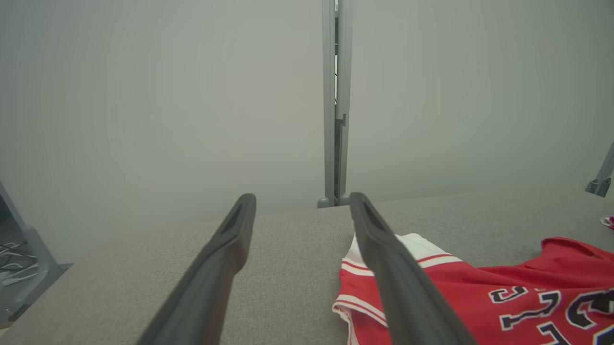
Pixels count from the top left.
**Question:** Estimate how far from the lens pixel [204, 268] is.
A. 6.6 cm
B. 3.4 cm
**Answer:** A. 6.6 cm

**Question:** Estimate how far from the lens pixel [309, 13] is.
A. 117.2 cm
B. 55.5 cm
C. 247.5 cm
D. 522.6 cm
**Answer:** B. 55.5 cm

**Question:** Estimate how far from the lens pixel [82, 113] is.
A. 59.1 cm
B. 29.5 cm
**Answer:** A. 59.1 cm

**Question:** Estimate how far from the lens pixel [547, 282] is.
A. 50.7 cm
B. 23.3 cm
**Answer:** B. 23.3 cm

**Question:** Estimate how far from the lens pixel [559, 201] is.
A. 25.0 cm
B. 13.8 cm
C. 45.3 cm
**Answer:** C. 45.3 cm

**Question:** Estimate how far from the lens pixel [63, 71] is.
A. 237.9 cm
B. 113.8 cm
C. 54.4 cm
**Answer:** C. 54.4 cm

